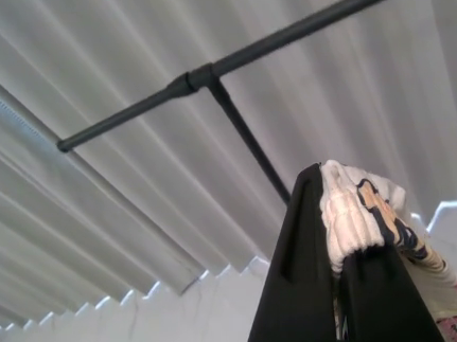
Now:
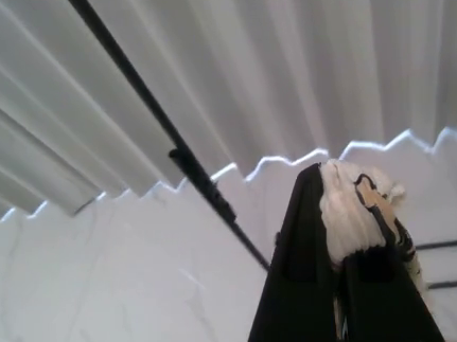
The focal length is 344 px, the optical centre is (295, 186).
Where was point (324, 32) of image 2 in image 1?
[405, 102]
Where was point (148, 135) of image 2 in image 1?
[247, 213]
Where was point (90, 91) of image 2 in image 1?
[201, 180]
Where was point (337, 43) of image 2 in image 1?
[418, 110]
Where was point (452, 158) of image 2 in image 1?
out of view
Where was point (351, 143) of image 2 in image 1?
[442, 203]
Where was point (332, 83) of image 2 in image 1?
[416, 146]
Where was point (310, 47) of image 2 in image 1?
[392, 117]
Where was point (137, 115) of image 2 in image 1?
[238, 197]
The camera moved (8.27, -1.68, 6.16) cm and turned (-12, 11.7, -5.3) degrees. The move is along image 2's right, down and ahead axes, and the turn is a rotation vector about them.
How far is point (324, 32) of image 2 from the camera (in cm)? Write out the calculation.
Match in image 1: (405, 102)
Lens distortion: small
Corrected for the turn = (405, 102) rotated by (12, -11.7, 5.3) degrees = (347, 34)
Shift in x = 347 − 324 = 23 px
Pixels from centre = 347 − 295 = 52 px
Depth = (focal length × move right − pixels from centre × move ahead) ÷ shift = (344 × 8.27 − 52 × 6.16) ÷ 23 = (2844.88 − 320.32) ÷ 23 = 2524.56 ÷ 23 = 109.8 cm
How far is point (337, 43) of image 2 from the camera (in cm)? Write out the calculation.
Match in image 1: (418, 110)
Lens distortion: small
Corrected for the turn = (418, 110) rotated by (12, -11.7, 5.3) degrees = (358, 45)
Shift in x = 358 − 337 = 21 px
Pixels from centre = 358 − 295 = 63 px
Depth = (focal length × move right − pixels from centre × move ahead) ÷ shift = (344 × 8.27 − 63 × 6.16) ÷ 21 = (2844.88 − 388.08) ÷ 21 = 2456.8 ÷ 21 = 117.0 cm
